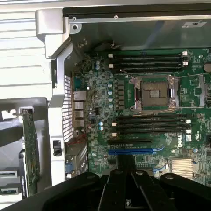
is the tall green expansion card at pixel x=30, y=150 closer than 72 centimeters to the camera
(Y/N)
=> Y.
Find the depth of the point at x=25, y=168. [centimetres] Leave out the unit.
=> 30.5
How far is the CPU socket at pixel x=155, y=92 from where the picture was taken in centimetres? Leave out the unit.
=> 35.2
